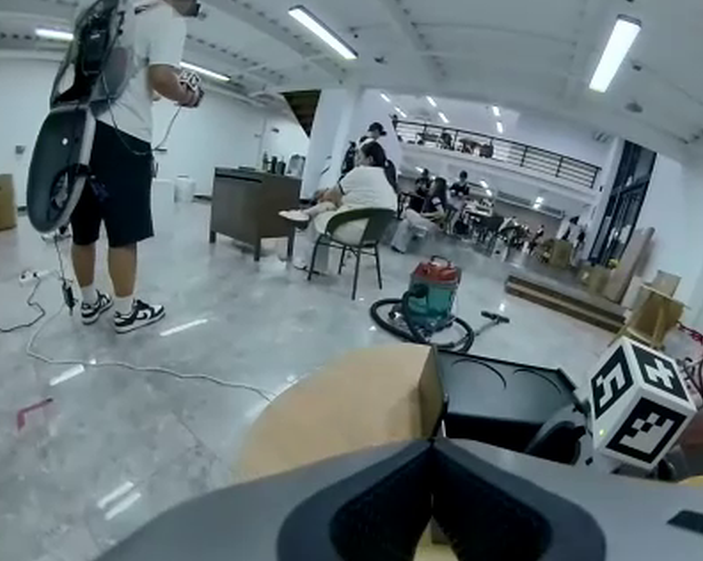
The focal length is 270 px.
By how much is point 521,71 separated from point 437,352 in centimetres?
402.7

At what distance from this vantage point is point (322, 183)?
509.3 centimetres

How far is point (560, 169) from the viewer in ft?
13.88

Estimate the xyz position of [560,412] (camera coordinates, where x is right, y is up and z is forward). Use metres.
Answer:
(0.236, -0.155, 0.226)

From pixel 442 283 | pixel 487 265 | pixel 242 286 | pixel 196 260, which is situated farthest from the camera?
pixel 487 265

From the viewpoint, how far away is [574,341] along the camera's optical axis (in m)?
1.81

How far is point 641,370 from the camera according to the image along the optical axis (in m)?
0.12

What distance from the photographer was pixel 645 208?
2.74m

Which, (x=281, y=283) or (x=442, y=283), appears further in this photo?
(x=281, y=283)

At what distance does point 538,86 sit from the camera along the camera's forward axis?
2.62 metres

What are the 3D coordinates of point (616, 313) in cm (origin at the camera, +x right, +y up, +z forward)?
(340.6, -35.8, 238.6)

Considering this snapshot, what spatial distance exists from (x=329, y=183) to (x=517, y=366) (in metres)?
5.08

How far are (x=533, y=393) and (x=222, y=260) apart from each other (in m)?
2.45

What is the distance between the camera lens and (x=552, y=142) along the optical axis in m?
4.19

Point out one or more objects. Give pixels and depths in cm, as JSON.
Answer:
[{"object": "cube", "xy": [643, 402], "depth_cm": 10.4}]

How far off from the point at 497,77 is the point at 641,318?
11.705 ft

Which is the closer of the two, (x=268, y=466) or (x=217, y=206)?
(x=268, y=466)

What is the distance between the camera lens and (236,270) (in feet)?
6.99
